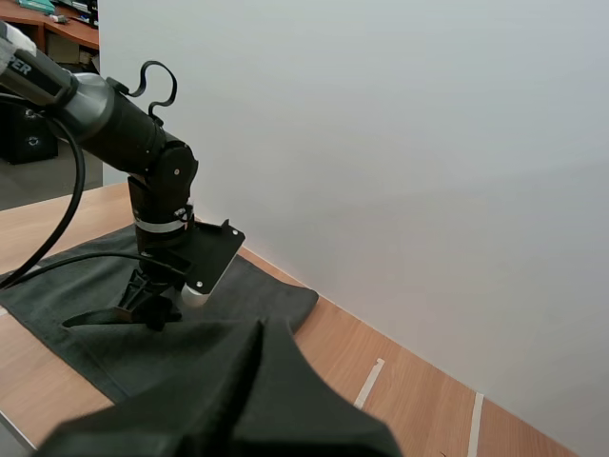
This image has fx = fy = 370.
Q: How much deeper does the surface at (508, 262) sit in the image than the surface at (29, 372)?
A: 96 mm
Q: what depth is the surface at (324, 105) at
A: 570 mm
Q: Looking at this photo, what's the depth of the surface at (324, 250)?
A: 663 mm
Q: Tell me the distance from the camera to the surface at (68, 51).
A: 2008 mm
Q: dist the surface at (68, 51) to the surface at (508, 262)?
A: 2424 mm
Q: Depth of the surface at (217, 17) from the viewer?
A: 606 mm
